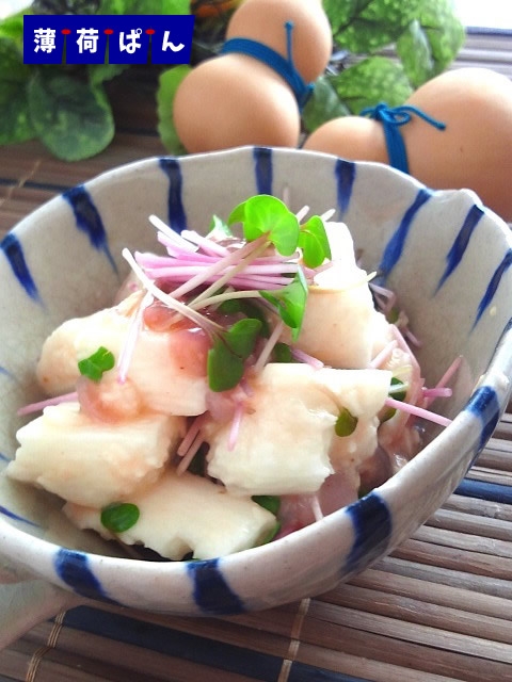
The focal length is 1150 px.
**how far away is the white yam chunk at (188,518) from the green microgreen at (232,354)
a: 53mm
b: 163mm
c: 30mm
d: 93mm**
c

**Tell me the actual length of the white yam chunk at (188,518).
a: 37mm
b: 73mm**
a

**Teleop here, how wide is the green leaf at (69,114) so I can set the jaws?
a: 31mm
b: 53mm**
a

